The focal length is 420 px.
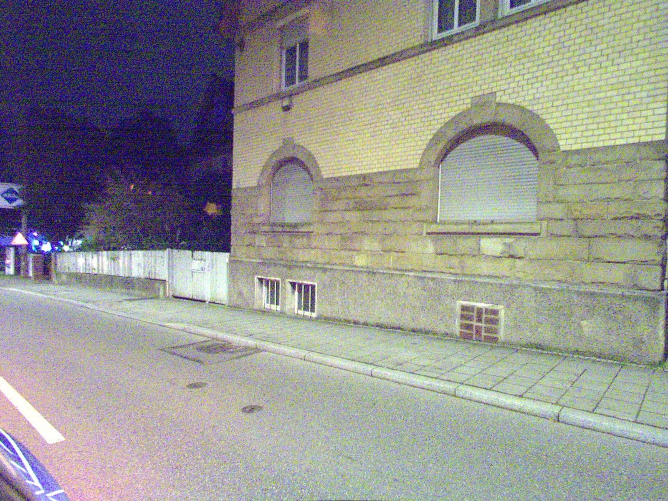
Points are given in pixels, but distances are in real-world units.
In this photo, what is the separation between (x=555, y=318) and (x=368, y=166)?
4.13 metres

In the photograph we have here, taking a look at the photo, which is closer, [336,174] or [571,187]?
[571,187]

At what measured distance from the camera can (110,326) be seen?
29.6 feet

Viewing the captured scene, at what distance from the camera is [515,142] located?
20.5ft

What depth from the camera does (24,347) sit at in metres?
7.10

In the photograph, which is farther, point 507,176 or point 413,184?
point 413,184

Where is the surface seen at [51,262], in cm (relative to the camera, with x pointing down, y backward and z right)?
(72, -2628, -1728)

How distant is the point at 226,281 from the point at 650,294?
9.34 meters

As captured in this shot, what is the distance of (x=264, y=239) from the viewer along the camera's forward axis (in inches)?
398

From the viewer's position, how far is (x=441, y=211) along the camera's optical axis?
23.1 feet

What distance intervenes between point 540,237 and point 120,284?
49.3 feet

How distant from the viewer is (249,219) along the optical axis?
10469 mm

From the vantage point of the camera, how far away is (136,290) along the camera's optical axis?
14930mm

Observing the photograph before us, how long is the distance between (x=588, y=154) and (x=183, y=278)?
1129 centimetres

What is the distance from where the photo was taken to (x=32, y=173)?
91.2 ft

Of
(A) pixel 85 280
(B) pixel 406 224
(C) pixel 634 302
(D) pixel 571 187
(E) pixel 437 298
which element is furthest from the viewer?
(A) pixel 85 280

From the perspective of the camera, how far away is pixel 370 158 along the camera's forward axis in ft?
25.8

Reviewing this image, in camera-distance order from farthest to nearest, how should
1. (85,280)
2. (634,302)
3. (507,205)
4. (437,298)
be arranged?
(85,280), (437,298), (507,205), (634,302)

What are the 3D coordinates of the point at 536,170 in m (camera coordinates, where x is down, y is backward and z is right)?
(-1.13, -5.96, 2.96)

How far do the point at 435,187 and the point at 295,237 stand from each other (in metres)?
3.57

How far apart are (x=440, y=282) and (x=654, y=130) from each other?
343 centimetres

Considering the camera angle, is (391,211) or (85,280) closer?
(391,211)

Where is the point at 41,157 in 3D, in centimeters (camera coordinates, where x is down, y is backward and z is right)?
(-593, -2811, -1915)
